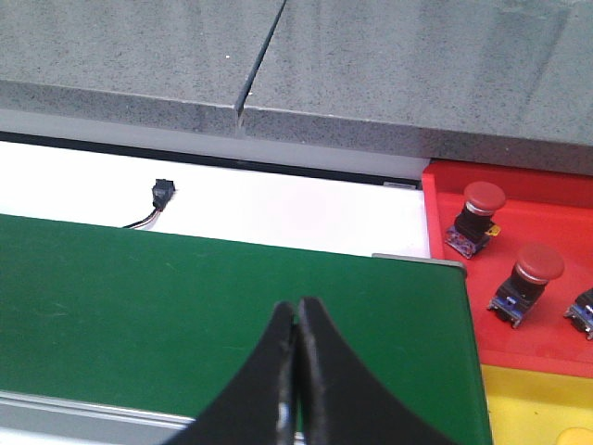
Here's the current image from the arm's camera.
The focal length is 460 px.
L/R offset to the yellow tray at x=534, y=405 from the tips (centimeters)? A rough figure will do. right: 19 cm
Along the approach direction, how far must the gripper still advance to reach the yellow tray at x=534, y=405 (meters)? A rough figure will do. 0.19 m
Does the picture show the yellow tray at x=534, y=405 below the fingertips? yes
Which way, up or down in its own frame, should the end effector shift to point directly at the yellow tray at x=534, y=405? down
